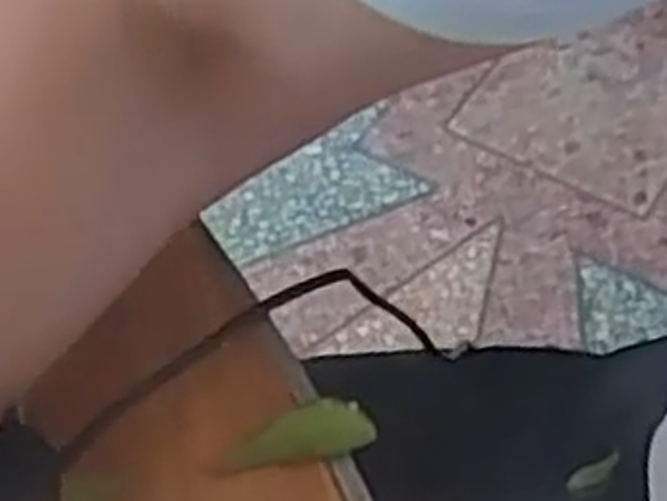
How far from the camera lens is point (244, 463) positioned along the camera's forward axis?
1.116ft

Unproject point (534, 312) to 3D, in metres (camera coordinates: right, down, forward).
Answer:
(0.179, 0.056, 1.213)

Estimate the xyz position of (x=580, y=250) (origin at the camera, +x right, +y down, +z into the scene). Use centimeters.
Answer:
(22.4, 0.1, 123.8)

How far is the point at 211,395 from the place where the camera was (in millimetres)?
347

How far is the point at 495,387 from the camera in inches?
24.27

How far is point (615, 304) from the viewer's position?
1211 millimetres

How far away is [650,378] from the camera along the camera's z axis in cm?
59.1

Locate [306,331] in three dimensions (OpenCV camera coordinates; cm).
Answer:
(-2.4, 7.2, 119.5)

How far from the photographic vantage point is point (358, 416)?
340 mm

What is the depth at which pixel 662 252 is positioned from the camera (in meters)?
1.235

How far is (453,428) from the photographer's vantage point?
60.0 centimetres

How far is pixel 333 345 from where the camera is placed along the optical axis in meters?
1.205
